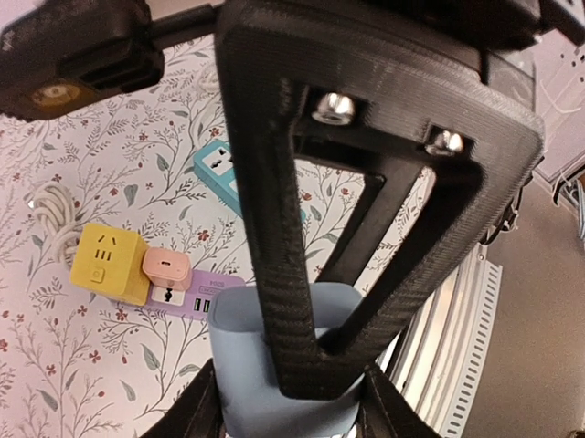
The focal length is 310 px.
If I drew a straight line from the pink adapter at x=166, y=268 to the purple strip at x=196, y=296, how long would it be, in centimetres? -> Approximately 5.3 cm.
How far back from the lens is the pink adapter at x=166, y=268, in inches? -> I'd say 10.2 in.
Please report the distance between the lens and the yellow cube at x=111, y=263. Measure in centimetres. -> It's roughly 23.6 cm from the lens.
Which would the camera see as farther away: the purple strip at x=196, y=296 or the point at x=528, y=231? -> The point at x=528, y=231 is more distant.
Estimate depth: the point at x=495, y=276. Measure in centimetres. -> Somewhere near 41.1 cm.
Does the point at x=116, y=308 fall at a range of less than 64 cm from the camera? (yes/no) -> yes
